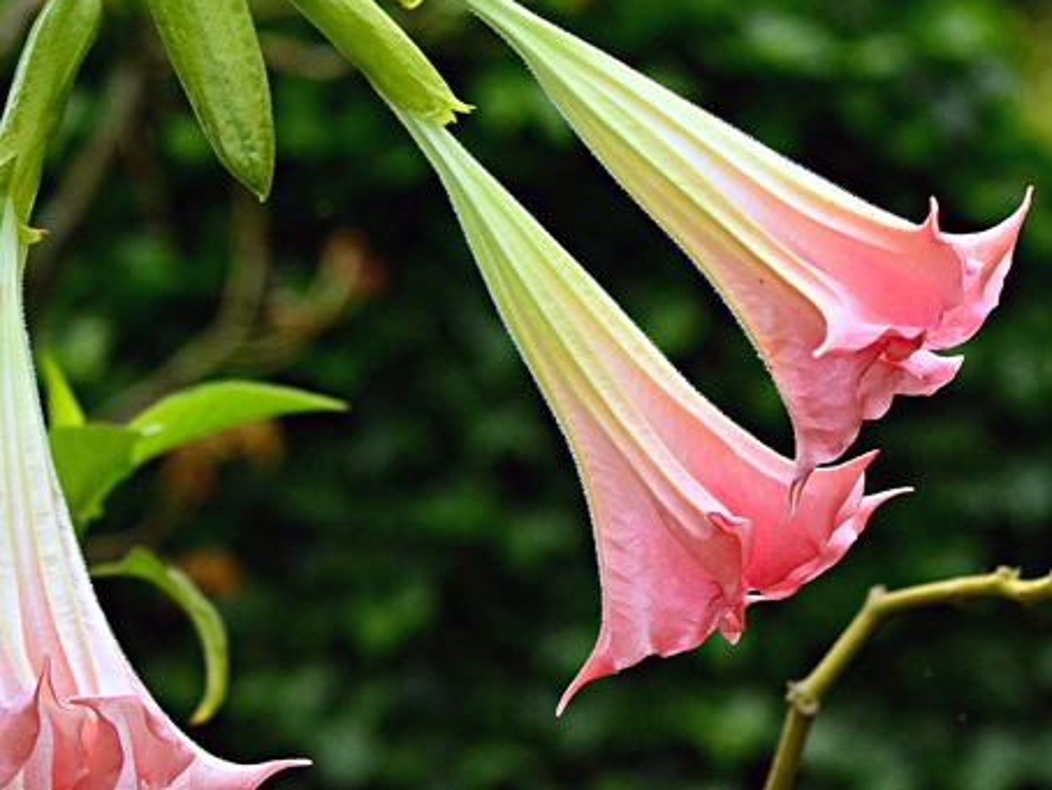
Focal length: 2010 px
**how far the spot at pixel 28,559 from the ribbed flower tube at 647,445
A) 31.9 centimetres
B) 18.1 centimetres
C) 99.6 centimetres
D) 56.4 centimetres**
B)

**What is the depth value of the ribbed flower tube at 647,445?
A) 94.6 centimetres
B) 60.0 centimetres
C) 38.0 centimetres**
B)

**More than 72 centimetres between the camera and the spot at pixel 19,635?
A) Yes
B) No**
B)

**In three-dimensional space, how far apart are the spot at pixel 619,626 and the spot at pixel 19,635?
A) 37.2 centimetres
B) 81.4 centimetres
C) 17.0 centimetres
D) 7.7 centimetres**
C)

**Say the depth of the spot at pixel 66,578.
A) 34.0 centimetres
B) 97.1 centimetres
C) 57.4 centimetres
D) 164.3 centimetres**
C)

**Depth to the spot at pixel 619,626, please.
A) 232.6 centimetres
B) 59.5 centimetres
C) 117.6 centimetres**
B)

**From this vantage point, how far off is the spot at pixel 28,559?
A) 29.4 centimetres
B) 111.6 centimetres
C) 57.3 centimetres**
C)

